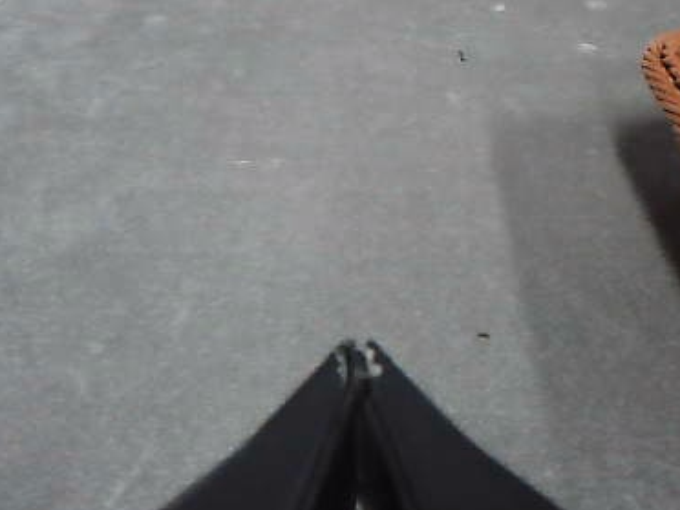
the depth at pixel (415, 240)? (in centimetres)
35.0 centimetres

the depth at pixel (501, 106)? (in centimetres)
43.8 centimetres

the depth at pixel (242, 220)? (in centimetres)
36.8 centimetres

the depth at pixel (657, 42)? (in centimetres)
34.9 centimetres

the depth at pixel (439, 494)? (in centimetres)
8.6 centimetres

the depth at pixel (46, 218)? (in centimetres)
37.7 centimetres

